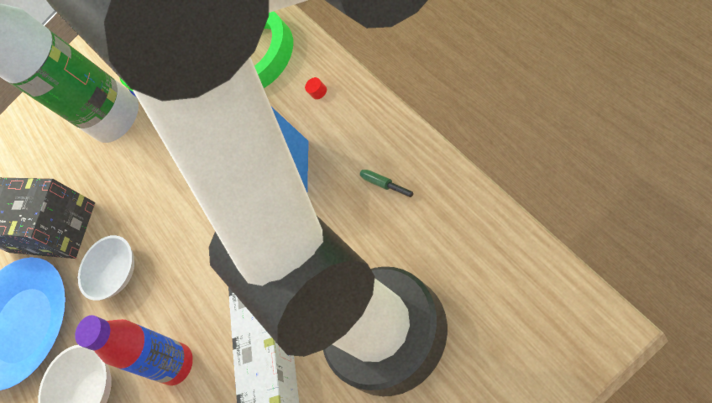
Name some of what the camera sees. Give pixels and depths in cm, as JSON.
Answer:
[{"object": "box", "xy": [42, 217], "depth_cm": 95.8}, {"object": "cap", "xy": [316, 88], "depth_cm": 92.0}, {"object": "bottle", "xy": [135, 349], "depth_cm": 79.4}, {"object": "bowl", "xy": [106, 268], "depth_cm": 97.0}]

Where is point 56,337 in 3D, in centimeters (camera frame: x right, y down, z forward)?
(-33.5, 15.2, 94.1)

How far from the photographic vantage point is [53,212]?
38.23 inches

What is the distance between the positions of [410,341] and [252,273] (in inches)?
8.13

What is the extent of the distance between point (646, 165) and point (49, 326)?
103.5cm

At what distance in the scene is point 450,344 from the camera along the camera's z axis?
0.75 metres

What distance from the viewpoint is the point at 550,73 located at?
165.4cm

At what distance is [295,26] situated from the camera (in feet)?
3.26

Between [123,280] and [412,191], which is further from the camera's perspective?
[123,280]

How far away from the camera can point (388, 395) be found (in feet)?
2.46

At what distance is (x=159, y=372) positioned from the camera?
2.729ft

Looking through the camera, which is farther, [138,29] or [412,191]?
[412,191]

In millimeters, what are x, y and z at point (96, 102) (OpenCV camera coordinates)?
(-310, -118, 1003)

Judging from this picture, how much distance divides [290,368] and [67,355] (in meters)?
0.28

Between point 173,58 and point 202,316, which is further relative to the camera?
point 202,316

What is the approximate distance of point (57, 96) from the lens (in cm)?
96.9

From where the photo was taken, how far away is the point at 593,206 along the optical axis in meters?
1.50

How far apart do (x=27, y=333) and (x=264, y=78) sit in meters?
0.41
